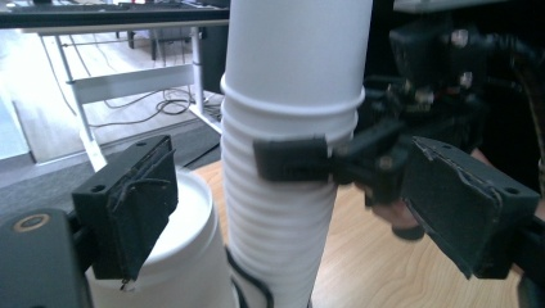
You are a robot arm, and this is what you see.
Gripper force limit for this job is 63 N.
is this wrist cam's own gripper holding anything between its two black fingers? doesn't look like it, fingers are wide open
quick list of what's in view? white cups, black gripper fingers, another robot arm, tables, cables
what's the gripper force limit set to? The gripper force limit is 63 N.
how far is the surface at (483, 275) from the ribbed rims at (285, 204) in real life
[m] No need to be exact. Around 0.12 m, point to point.
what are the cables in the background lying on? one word floor
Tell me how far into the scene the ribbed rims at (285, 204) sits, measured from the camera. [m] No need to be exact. Roughly 0.18 m from the viewpoint.
